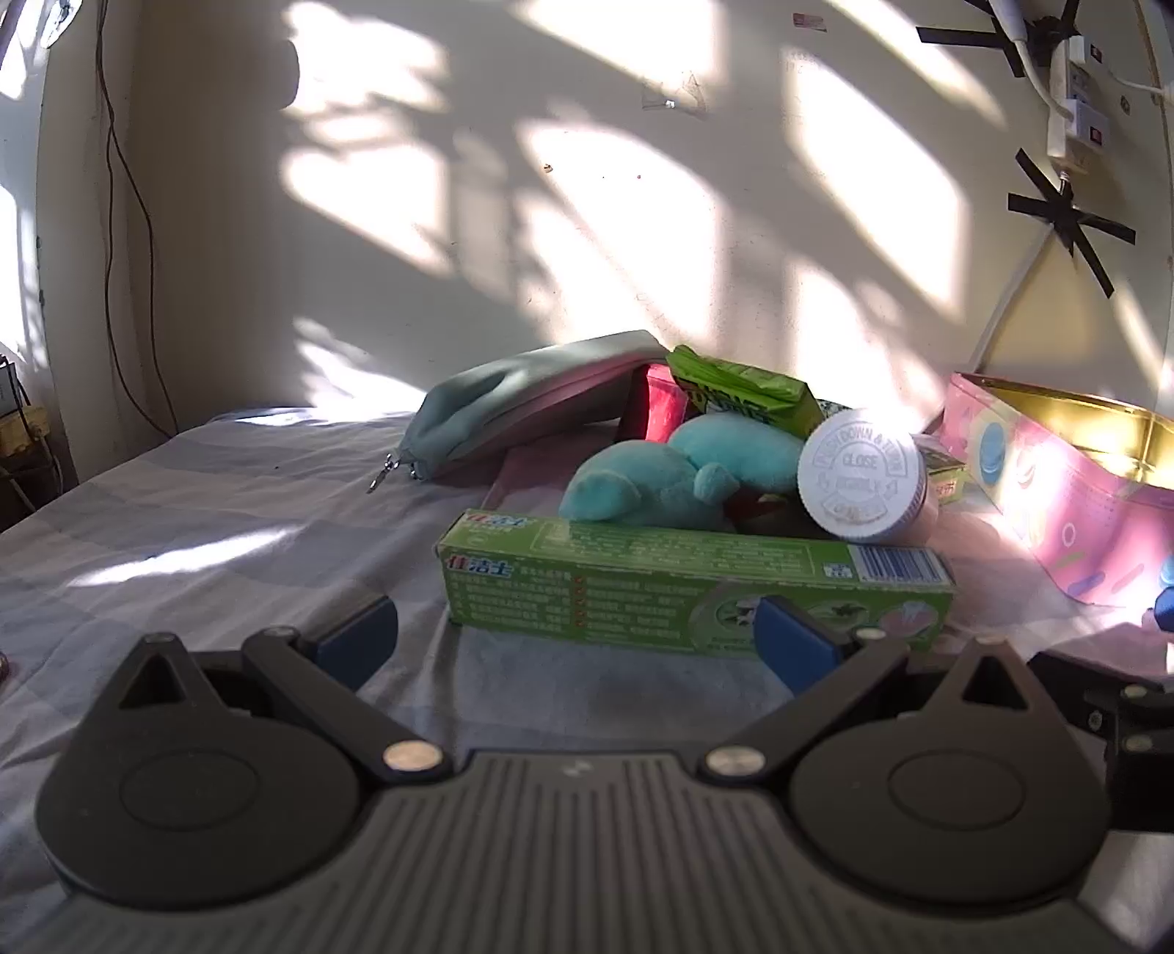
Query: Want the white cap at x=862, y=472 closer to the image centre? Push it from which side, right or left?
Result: right
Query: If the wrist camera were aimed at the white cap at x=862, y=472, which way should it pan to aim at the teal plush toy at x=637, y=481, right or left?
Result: left
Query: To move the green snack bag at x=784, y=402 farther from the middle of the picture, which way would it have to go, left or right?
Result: right
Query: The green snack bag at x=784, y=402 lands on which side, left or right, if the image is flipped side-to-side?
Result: left
